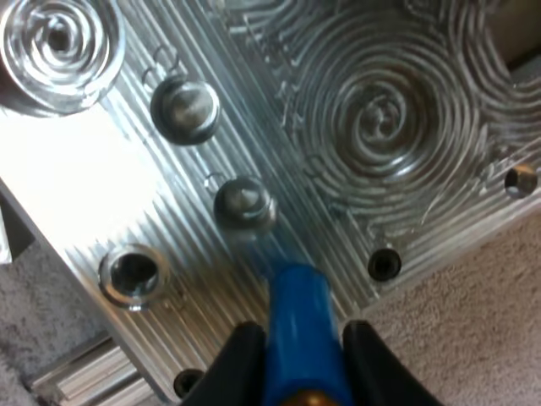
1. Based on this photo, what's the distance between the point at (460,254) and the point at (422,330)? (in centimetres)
7.9 centimetres
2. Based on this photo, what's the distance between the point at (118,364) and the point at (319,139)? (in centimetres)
11.1 centimetres
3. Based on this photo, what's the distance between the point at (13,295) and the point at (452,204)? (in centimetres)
16.4 centimetres
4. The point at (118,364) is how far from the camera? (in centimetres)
18.8 centimetres
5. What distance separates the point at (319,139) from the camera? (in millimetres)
143 millimetres
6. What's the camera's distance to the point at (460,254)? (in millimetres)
159 millimetres
